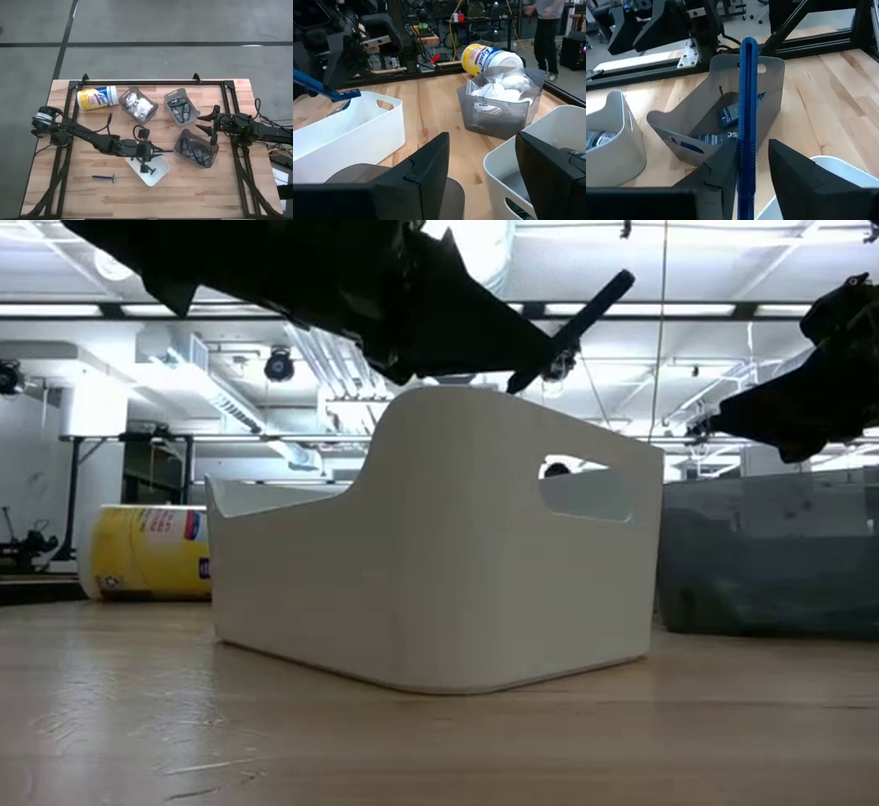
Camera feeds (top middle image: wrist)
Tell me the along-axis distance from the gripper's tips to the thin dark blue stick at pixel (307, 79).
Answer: 10.3 cm
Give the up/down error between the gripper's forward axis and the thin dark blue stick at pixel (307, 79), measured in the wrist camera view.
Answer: 1.2 cm up
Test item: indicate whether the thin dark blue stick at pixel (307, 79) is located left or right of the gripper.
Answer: Left
